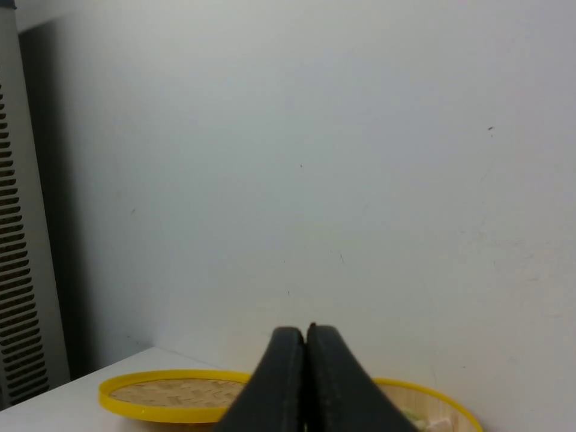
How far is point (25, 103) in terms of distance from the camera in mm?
1098

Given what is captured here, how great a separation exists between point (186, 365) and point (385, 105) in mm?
629

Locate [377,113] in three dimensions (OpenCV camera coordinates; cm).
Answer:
(10.9, -12.6, 67.1)

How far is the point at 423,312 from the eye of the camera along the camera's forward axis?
683 millimetres

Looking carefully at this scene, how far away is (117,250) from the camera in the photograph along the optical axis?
1131 millimetres

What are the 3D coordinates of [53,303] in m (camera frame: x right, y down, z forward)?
(-0.498, 0.187, 1.159)

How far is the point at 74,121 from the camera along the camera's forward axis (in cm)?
113.3

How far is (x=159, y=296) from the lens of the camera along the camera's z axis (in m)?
1.066

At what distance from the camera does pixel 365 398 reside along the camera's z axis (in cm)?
8.4

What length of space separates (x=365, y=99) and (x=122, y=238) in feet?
2.093

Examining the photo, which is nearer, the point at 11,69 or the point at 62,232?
the point at 11,69

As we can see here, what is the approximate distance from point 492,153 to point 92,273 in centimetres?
92.8

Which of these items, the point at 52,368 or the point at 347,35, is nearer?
the point at 347,35

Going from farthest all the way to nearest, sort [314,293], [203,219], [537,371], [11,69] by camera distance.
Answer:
[11,69] > [203,219] > [314,293] > [537,371]

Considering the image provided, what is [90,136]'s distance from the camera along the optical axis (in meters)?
1.108

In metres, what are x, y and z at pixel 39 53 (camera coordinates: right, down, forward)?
(-0.528, -0.347, 1.170)

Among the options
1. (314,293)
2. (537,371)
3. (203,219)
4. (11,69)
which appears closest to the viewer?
(537,371)

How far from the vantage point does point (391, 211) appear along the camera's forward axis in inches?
26.97

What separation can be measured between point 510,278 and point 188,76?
0.574m

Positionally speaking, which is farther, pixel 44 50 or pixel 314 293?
pixel 44 50

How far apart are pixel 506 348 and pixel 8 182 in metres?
0.937

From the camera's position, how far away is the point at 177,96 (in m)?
0.909

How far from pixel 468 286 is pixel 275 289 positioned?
317 mm
